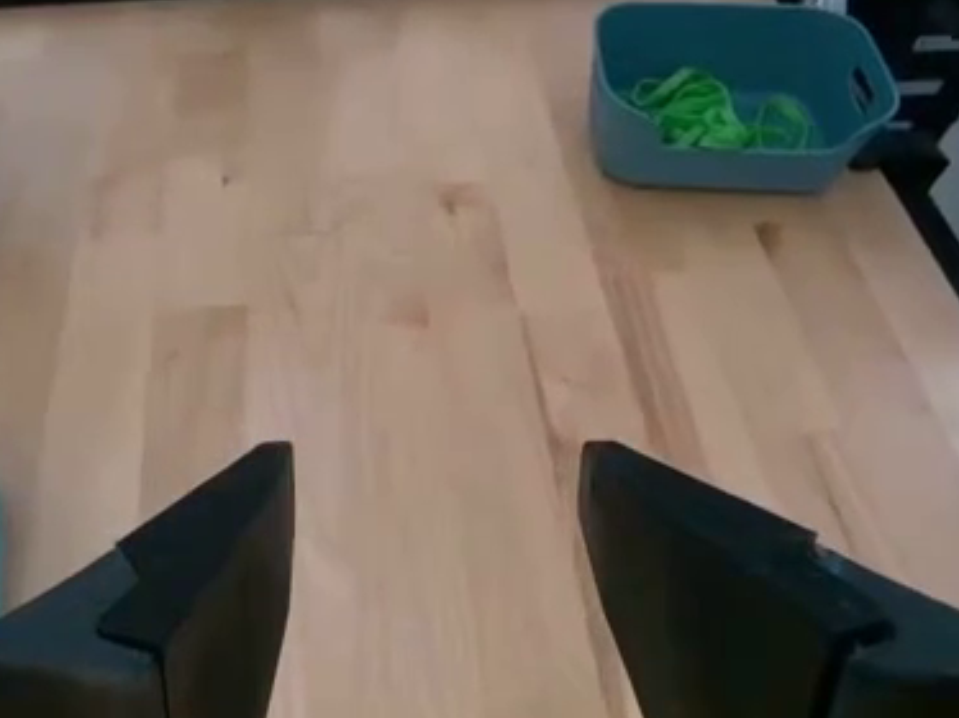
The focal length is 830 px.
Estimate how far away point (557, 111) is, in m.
0.52
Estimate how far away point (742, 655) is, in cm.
6.9
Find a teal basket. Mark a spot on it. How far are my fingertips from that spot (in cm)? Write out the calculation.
Where the fingertips would meet: at (440, 494), depth: about 11.0 cm
Teal basket: at (793, 50), depth: about 49.1 cm
Ahead = object depth - fingertip depth = 49.1 - 11.0 = 38.1 cm
Right of the fingertips: about 24.6 cm
Down from the fingertips: about -19.8 cm
Straight-line distance = sqrt(ahead^2 + right^2 + down^2) = sqrt(38.1^2 + 24.6^2 + (-19.8)^2) = 49.5 cm
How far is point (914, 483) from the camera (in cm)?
37.0
